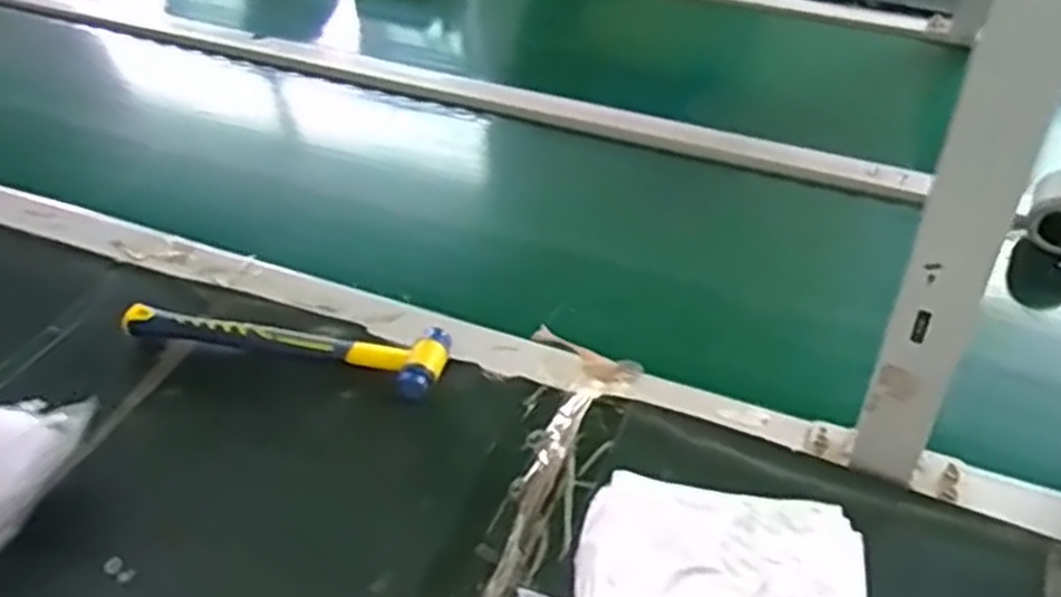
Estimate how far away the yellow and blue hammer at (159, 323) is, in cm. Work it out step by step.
Edges: (121, 329), (449, 356)
True size parallel to the image plane ~ 24.5 cm
Apparent size = sqrt((449 - 121)**2 + (356 - 329)**2) = 329 px
Focal length ~ 890 px
Depth = focal length * true size / apparent size = 890 * 24.5 / 329 = 66.3 cm
